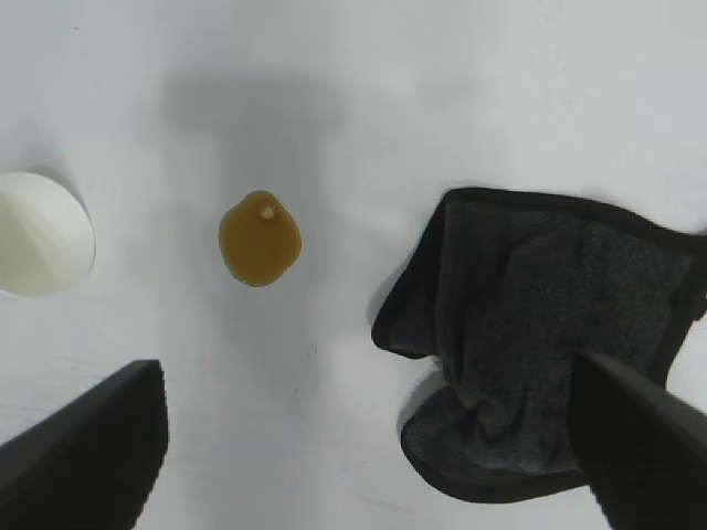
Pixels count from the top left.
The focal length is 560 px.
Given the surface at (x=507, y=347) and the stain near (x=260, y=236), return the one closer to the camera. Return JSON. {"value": "surface at (x=507, y=347)"}
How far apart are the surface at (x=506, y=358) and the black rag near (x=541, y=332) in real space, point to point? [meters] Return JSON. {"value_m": 0.020}
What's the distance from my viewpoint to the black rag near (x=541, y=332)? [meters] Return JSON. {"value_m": 0.215}
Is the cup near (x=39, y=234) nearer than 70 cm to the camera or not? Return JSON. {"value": true}
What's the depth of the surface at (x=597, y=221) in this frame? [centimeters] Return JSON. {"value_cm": 22.9}
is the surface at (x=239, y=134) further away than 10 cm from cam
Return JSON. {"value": true}
